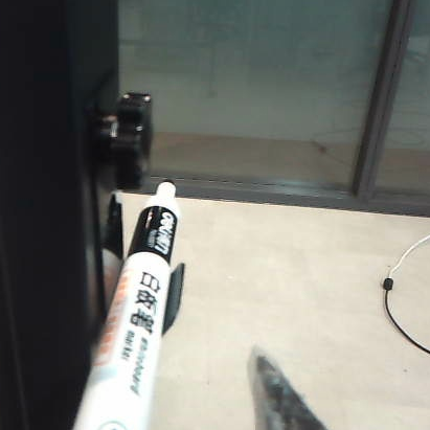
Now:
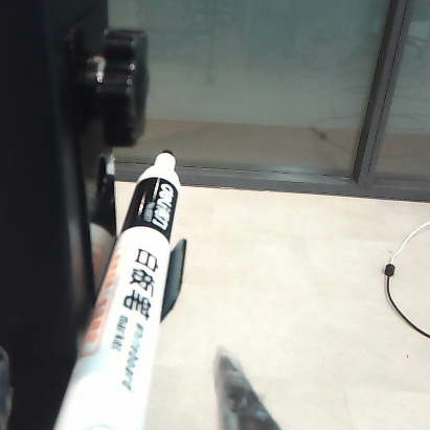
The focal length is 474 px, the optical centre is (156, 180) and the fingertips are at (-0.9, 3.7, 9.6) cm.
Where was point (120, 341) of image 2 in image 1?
[128, 352]
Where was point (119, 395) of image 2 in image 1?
[128, 398]
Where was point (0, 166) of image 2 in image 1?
[32, 203]
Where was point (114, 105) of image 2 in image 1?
[125, 158]
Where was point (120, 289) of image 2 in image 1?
[128, 307]
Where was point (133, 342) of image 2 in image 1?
[139, 354]
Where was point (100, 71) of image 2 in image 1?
[114, 131]
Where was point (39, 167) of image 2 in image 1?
[63, 205]
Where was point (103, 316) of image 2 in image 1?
[113, 331]
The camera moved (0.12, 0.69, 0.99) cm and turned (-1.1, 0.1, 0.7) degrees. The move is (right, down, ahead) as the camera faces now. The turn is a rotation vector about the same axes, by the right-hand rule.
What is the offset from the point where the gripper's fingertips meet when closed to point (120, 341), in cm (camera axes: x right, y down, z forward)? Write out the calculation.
Same point in image 1: (128, 352)
Lens distortion: small
Corrected for the turn = (128, 352) rotated by (1.1, -0.1, -0.7) degrees = (129, 342)
Parallax in x = 129 − 120 = 9 px, too small to triangulate
Estimated depth ≈ 8.9 cm
Right of the camera = (x − centre x) × depth / focal length = (120 − 156) × 8.9 / 474 = -0.7 cm
Down from the camera = (y − centre y) × depth / focal length = (341 − 180) × 8.9 / 474 = 3.0 cm
Offset = (right, down, depth) − fingertips = (-0.7, 3.0, 8.9) − (-0.9, 3.7, 9.6) = (0.2, -0.7, -0.7) cm
Would the fingertips close on that exact spot? yes
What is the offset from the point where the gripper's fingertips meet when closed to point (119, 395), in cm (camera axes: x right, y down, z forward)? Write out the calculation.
Same point in image 1: (128, 398)
Lens distortion: small
Corrected for the turn = (128, 398) rotated by (1.1, -0.1, -0.7) degrees = (130, 387)
Parallax in x = 130 − 119 = 11 px
Pixels from centre = 130 − 156 = -26 px
Depth = (focal length × move right − pixels from centre × move ahead) / parallax = (474 × 0.12 − (-26) × 0.99) / 11 = (56.88 − (-25.74)) / 11 = 82.62 / 11 = 7.5 cm
Right of the camera = (x − centre x) × depth / focal length = (119 − 156) × 7.5 / 474 = -0.6 cm
Down from the camera = (y − centre y) × depth / focal length = (395 − 180) × 7.5 / 474 = 3.4 cm
Offset = (right, down, depth) − fingertips = (-0.6, 3.4, 7.5) − (-0.9, 3.7, 9.6) = (0.3, -0.3, -2.1) cm
Would the fingertips close on that exact spot? maybe
